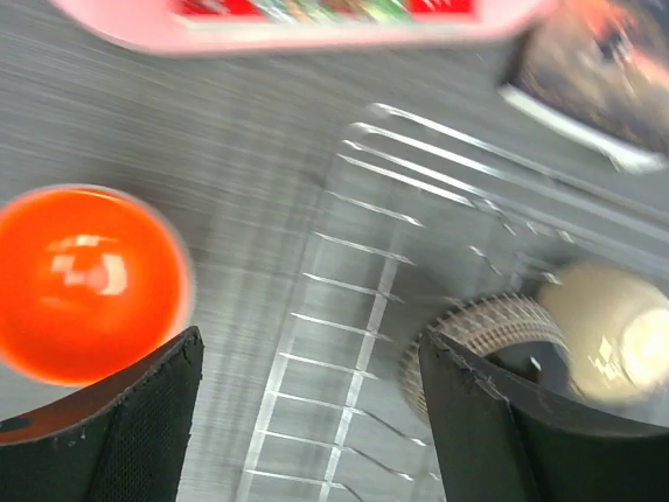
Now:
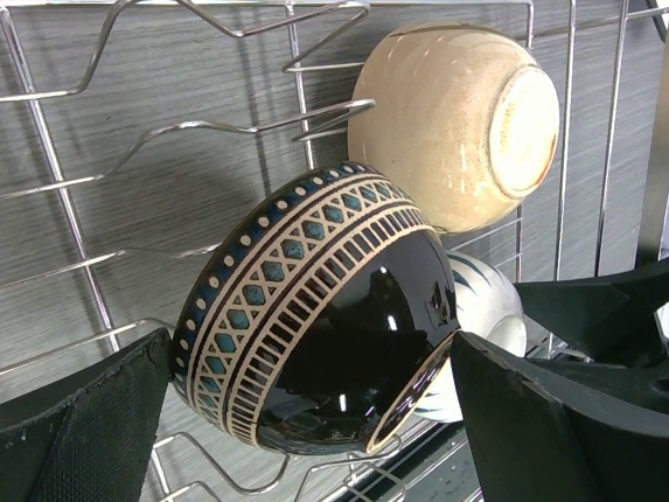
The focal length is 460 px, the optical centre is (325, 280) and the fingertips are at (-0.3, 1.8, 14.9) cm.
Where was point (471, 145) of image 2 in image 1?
[609, 337]
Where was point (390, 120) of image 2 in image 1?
[566, 303]
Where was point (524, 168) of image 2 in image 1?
[646, 367]
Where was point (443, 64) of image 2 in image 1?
[609, 286]
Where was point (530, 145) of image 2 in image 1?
[655, 355]
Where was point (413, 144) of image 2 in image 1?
[575, 323]
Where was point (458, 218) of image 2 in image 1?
[589, 383]
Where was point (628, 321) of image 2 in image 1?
out of view
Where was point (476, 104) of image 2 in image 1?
[621, 314]
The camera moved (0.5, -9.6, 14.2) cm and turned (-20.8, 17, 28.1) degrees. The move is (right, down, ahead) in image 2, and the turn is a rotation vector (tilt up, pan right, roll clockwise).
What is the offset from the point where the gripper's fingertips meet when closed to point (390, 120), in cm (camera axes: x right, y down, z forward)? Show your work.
Match in image 1: (566, 303)
Lens distortion: small
Without the rotation = (566, 303) rotated by (20.8, -17, -28.1) degrees = (371, 58)
Disparity in y = 58 − 120 = -62 px
Pixels from centre = 58 − 280 = -222 px
Depth = (focal length × move down − pixels from centre × move ahead) ÷ disparity = (460 × (-9.6) − (-222) × 14.2) ÷ (-62) = (-4416 − (-3152.4)) ÷ (-62) = -1263.6 ÷ (-62) = 20.4 cm
Right of the camera = (x − centre x) × depth ÷ focal length = (390 − 325) × 20.4 ÷ 460 = 2.9 cm
Down from the camera = (y − centre y) × depth ÷ focal length = (120 − 280) × 20.4 ÷ 460 = -7.1 cm
From the fingertips = (right, down, depth) − fingertips = (2.9, -7.1, 20.4) − (-0.3, 1.8, 14.9) = (3.2, -8.9, 5.5) cm
If I closed now, would that point be between the fingertips? no
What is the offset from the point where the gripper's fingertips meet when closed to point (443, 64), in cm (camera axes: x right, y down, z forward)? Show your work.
Match in image 1: (609, 286)
Lens distortion: small
Without the rotation = (609, 286) rotated by (20.8, -17, -28.1) degrees = (400, 23)
Disparity in x = 400 − 443 = -43 px
Pixels from centre = 400 − 325 = 75 px
Depth = (focal length × move right − pixels from centre × move ahead) ÷ disparity = (460 × 0.5 − 75 × 14.2) ÷ (-43) = (230 − 1065) ÷ (-43) = -835 ÷ (-43) = 19.4 cm
Right of the camera = (x − centre x) × depth ÷ focal length = (443 − 325) × 19.4 ÷ 460 = 5.0 cm
Down from the camera = (y − centre y) × depth ÷ focal length = (64 − 280) × 19.4 ÷ 460 = -9.1 cm
From the fingertips = (right, down, depth) − fingertips = (5.0, -9.1, 19.4) − (-0.3, 1.8, 14.9) = (5.3, -10.9, 4.5) cm
If I closed now, would that point be between the fingertips? no
